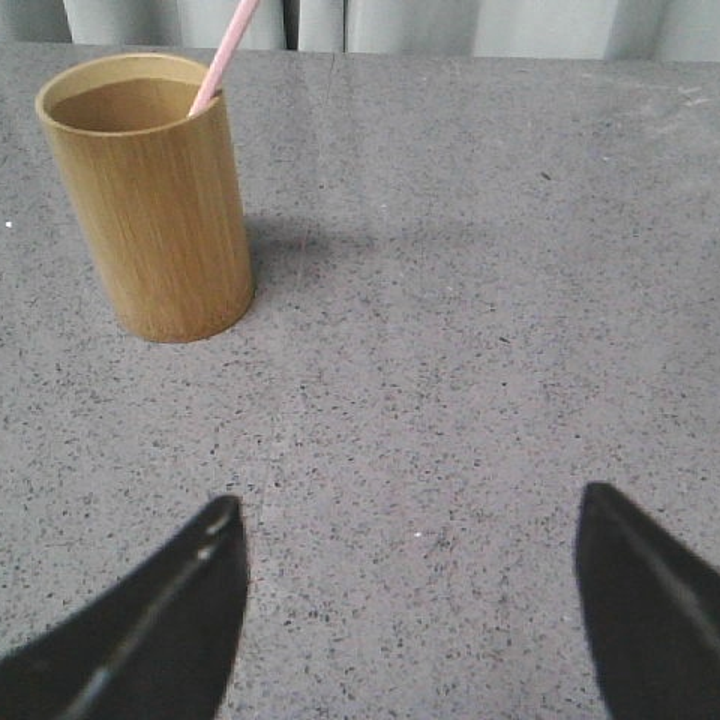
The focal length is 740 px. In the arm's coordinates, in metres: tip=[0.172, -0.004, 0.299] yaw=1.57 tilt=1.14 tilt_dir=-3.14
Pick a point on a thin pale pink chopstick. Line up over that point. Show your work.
Thin pale pink chopstick: at (215, 74)
Spot straight below the gripper: below the image
Error right in the image: about -0.091 m
Error up in the image: about 0.263 m
Image right, in the arm's axes = (cos(yaw), sin(yaw)) = (cos(1.57), sin(1.57)) = (0.001, 1.000)
Image up, in the arm's axes = (-sin(yaw), cos(yaw)) = (-1.000, 0.001)
Move = error right * image right + error up * image up = -0.091 * (0.001, 1.000) + 0.263 * (-1.000, 0.001) = (-0.263, -0.091) m
Target = tip + move = (0.172, -0.004) + (-0.263, -0.091) = (-0.091, -0.095) m
Length of the move = sqrt((-0.263)^2 + (-0.091)^2) = 0.278 m
Lined up to begin with (within 0.02 m)? 0.278 >= 0.02, so no
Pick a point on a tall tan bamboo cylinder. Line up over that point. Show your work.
Tall tan bamboo cylinder: at (149, 173)
Spot straight below the gripper: below the image
Error right in the image: about -0.120 m
Error up in the image: about 0.226 m
Image right, in the arm's axes = (cos(yaw), sin(yaw)) = (cos(1.57), sin(1.57)) = (0.001, 1.000)
Image up, in the arm's axes = (-sin(yaw), cos(yaw)) = (-1.000, 0.001)
Move = error right * image right + error up * image up = -0.120 * (0.001, 1.000) + 0.226 * (-1.000, 0.001) = (-0.226, -0.120) m
Target = tip + move = (0.172, -0.004) + (-0.226, -0.120) = (-0.054, -0.124) m
Length of the move = sqrt((-0.226)^2 + (-0.120)^2) = 0.256 m
Lined up to begin with (within 0.02 m)? 0.256 >= 0.02, so no
